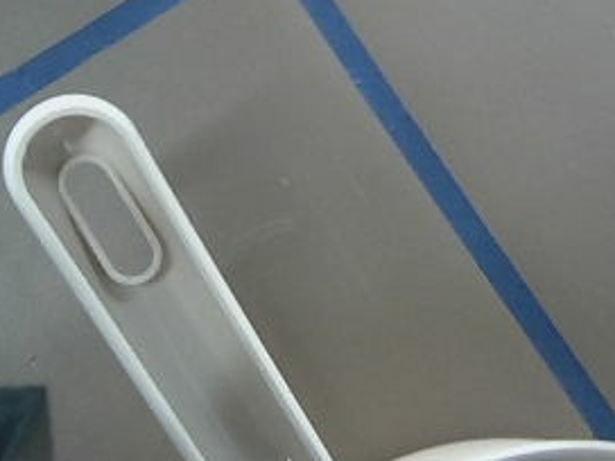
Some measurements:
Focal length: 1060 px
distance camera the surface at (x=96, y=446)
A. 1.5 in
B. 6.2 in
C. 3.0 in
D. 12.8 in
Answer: D
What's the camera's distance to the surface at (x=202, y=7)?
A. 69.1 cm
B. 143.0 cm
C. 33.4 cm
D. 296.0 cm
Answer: C
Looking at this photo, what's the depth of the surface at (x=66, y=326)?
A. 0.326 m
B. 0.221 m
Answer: A
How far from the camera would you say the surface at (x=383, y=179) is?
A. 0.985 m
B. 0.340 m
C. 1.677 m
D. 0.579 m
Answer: B
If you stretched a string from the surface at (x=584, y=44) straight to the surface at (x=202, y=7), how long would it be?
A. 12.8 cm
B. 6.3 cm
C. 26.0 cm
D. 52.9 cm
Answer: A
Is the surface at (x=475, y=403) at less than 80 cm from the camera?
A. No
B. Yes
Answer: B
